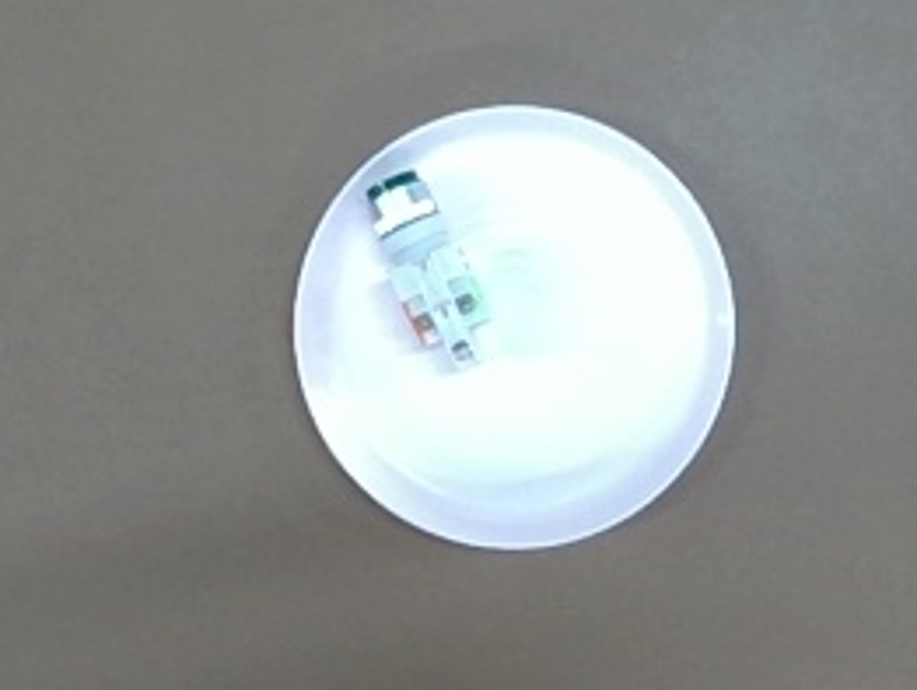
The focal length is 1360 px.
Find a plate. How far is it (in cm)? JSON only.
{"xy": [540, 443], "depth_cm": 58.7}
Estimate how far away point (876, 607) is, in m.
0.592
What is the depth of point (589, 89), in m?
0.568
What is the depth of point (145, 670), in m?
0.608
